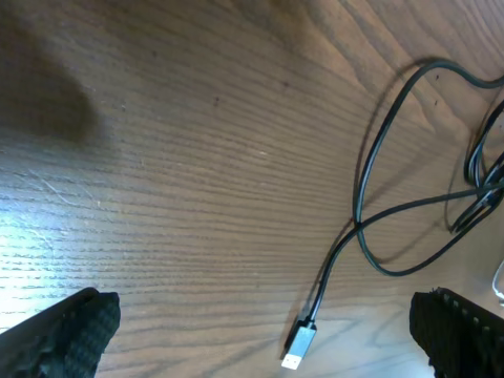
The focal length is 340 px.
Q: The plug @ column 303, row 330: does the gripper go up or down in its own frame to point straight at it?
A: down
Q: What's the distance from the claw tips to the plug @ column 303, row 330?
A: ~0.173 meters
